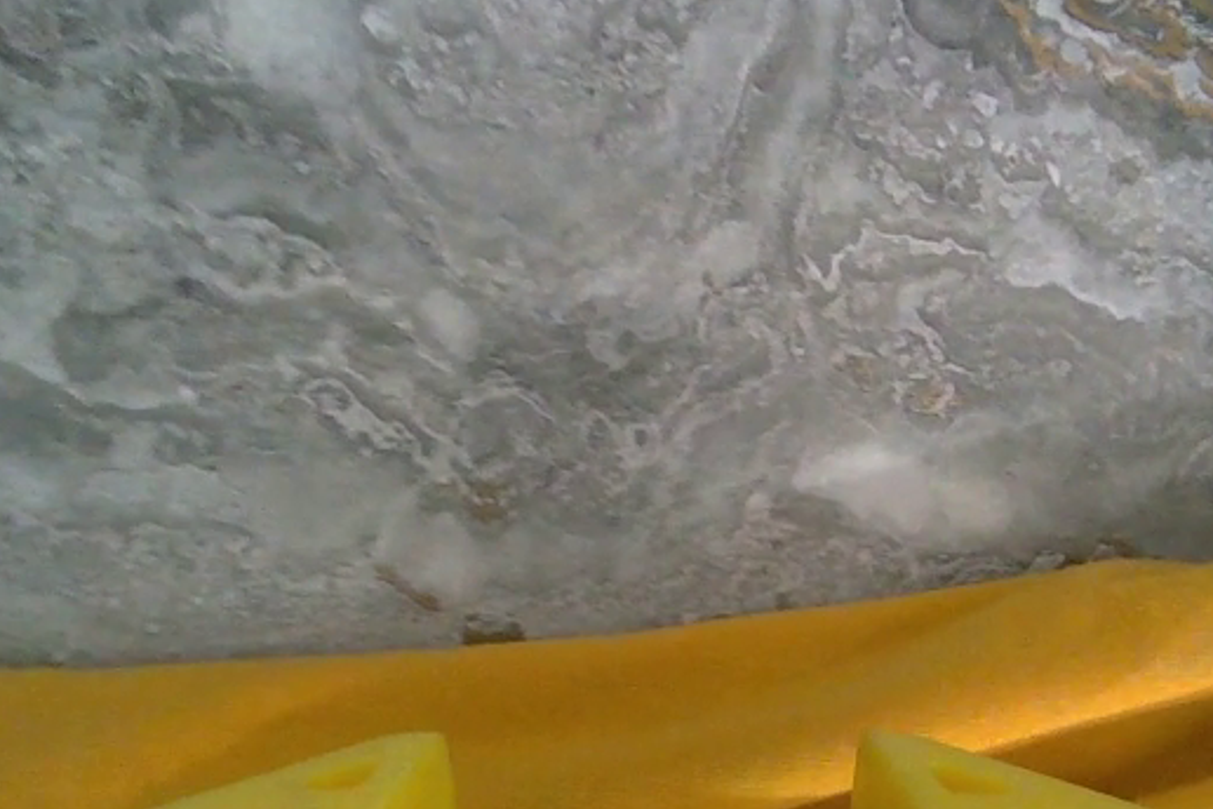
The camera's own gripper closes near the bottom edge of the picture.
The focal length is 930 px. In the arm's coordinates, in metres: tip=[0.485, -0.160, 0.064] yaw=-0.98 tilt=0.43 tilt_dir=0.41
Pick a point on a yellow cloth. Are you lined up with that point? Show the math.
Yellow cloth: at (666, 767)
Where the gripper would land: (635, 703)
Error right in the image ≈ 0.003 m
Error up in the image ≈ -0.006 m
Image right, in the arm's axes = (cos(yaw), sin(yaw)) = (cos(-0.98), sin(-0.98)) = (0.557, -0.830)
Image up, in the arm's axes = (-sin(yaw), cos(yaw)) = (0.830, 0.557)
Move = error right * image right + error up * image up = 0.003 * (0.557, -0.830) + (-0.006) * (0.830, 0.557) = (-0.003, -0.006) m
Goal = tip + move = (0.485, -0.160) + (-0.003, -0.006) = (0.482, -0.166) m
Distance to move = sqrt((-0.003)^2 + (-0.006)^2) = 0.007 m
Lined up (within 0.02 m)? 0.007 < 0.02, so yes
